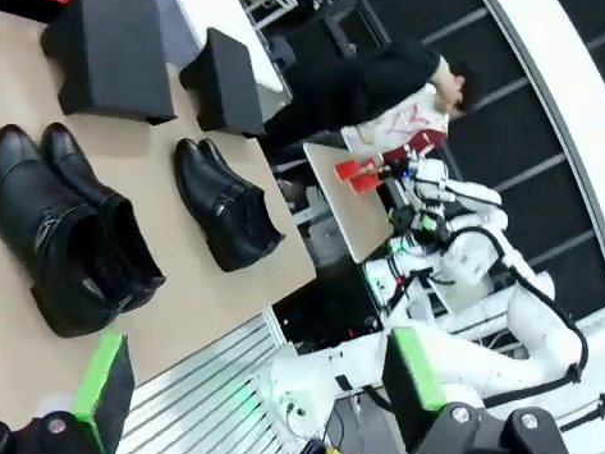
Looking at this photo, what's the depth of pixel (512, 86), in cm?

~396.6cm

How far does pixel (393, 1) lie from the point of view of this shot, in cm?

~435.5cm

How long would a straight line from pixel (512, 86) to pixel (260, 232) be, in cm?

~397.6cm

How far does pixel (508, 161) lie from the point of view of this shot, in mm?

~4049mm

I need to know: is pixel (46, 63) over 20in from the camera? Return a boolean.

true

